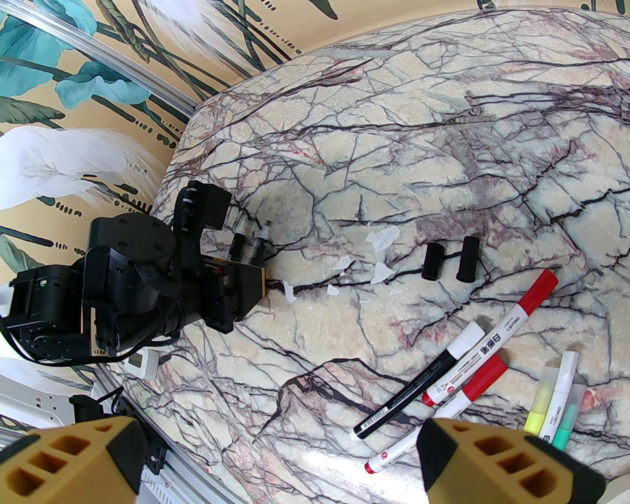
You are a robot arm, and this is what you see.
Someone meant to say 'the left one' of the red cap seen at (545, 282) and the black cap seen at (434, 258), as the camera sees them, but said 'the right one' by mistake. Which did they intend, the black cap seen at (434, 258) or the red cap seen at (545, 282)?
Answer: The black cap
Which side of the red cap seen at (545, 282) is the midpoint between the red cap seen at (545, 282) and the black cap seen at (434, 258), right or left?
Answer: Left
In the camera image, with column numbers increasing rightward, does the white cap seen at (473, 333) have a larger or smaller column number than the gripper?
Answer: Larger
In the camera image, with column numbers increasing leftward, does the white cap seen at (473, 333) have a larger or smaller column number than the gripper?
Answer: Smaller
